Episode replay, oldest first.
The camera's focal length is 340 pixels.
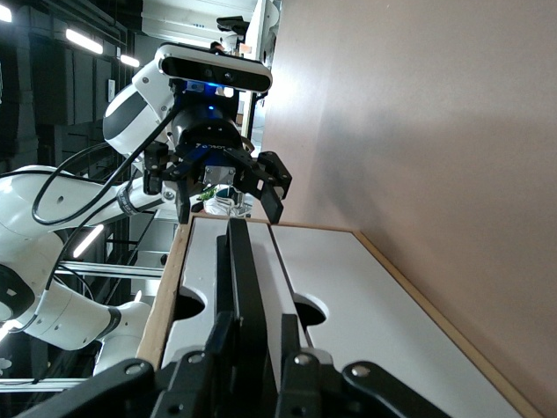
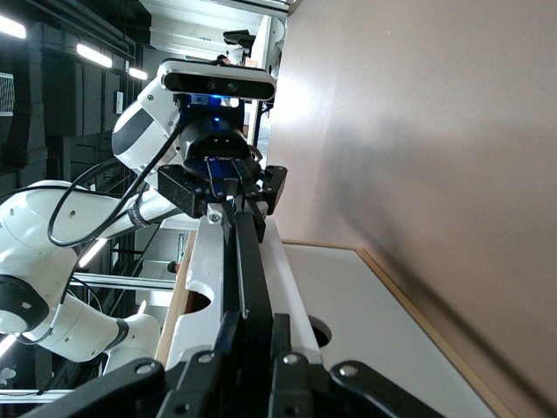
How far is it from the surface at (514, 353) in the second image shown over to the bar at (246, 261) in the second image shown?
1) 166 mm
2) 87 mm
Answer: 1) 166 mm
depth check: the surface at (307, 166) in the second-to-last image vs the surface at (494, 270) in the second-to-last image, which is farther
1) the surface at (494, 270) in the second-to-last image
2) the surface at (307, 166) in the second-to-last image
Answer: 2) the surface at (307, 166) in the second-to-last image
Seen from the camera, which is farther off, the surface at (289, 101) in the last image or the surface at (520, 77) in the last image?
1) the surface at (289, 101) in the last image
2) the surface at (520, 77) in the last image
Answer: 1) the surface at (289, 101) in the last image
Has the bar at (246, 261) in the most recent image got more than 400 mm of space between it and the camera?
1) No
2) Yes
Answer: 1) No
